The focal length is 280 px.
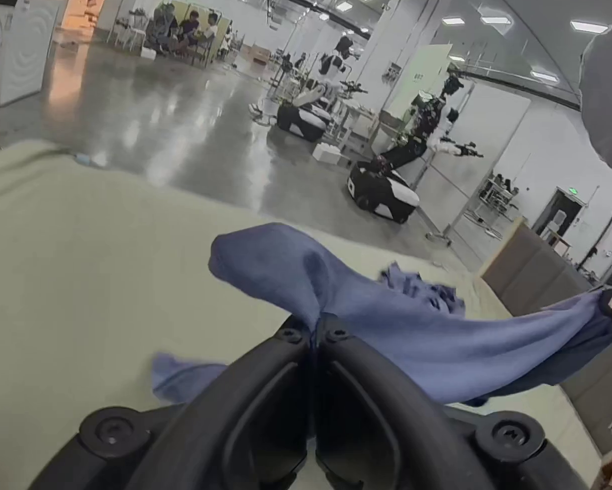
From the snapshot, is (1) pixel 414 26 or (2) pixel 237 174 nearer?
(2) pixel 237 174

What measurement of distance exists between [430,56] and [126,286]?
428.2 centimetres

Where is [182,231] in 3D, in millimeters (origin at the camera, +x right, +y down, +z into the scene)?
(-294, -23, 641)

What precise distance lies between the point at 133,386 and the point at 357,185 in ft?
8.22

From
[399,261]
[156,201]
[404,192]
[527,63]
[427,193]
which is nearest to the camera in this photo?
[156,201]

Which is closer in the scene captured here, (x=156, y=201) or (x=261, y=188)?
(x=156, y=201)

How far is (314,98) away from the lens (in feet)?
11.55

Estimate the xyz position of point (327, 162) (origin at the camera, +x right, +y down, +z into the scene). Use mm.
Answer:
(255, -990, 3333)

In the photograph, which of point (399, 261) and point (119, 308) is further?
point (399, 261)

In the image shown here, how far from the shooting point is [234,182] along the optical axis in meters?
2.01

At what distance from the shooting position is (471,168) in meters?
2.62

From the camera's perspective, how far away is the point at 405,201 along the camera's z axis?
2571 millimetres

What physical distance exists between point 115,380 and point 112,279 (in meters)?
0.20

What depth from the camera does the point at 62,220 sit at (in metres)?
0.46

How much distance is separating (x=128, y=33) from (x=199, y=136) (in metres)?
4.32

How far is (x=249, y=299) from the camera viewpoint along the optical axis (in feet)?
1.91

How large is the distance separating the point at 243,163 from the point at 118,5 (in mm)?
5668

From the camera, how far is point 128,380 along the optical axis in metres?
0.34

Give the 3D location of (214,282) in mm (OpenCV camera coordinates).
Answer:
(-187, 82, 572)

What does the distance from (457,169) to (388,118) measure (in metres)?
1.18

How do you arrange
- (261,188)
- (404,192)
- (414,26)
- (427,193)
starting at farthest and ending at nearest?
(414,26), (427,193), (404,192), (261,188)

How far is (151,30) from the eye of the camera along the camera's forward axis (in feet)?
13.43

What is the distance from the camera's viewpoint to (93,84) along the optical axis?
2283mm
